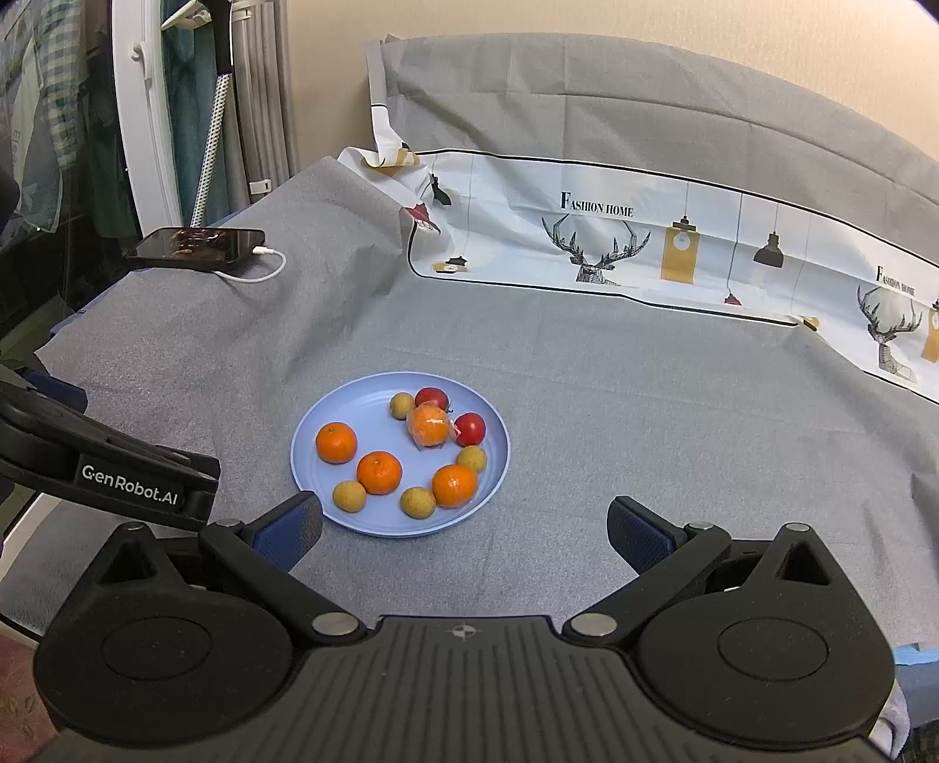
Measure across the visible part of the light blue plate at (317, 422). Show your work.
Real size ≈ 20.1 cm
Opposite edges: (289, 463), (510, 446)
Size in the image = sqrt((510 - 289)^2 + (463 - 446)^2) = 222 px
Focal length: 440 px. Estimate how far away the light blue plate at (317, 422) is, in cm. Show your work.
Depth = focal length * real size / size in the image = 440 * 20.1 / 222 = 39.8 cm
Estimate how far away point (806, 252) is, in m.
0.57
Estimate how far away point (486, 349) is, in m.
0.56
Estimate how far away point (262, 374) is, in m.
0.41
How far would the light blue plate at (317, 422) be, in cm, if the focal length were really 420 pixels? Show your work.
Depth = focal length * real size / size in the image = 420 * 20.1 / 222 = 38.0 cm
